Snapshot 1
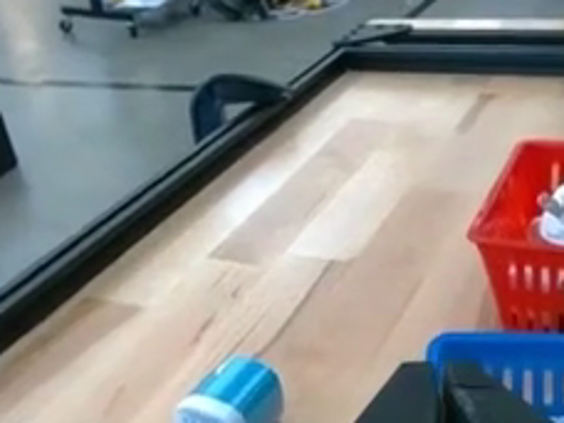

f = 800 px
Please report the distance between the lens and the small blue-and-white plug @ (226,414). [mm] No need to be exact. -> 303 mm from the camera.
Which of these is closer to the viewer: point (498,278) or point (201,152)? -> Point (498,278), I think.
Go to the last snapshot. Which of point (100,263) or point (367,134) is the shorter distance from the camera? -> Pretty sure it's point (100,263).
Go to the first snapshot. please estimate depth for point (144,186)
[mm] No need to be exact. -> Close to 531 mm.
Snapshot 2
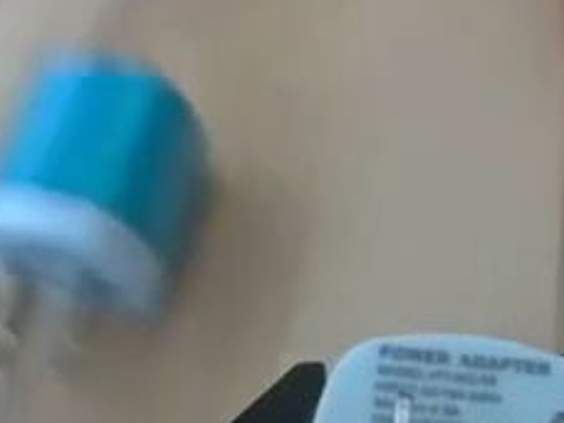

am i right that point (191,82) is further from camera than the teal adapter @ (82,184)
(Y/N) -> Y
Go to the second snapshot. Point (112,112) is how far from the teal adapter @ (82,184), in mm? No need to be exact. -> Looks like 14 mm.
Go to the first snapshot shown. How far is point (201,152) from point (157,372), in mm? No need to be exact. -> 226 mm or so.
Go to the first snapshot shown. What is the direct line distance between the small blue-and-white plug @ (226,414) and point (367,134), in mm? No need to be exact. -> About 335 mm.
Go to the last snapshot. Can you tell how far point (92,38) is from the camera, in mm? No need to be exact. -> 185 mm or so.
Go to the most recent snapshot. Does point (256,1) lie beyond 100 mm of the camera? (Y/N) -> Y
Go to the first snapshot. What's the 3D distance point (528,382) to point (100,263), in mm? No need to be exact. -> Best guess: 282 mm.
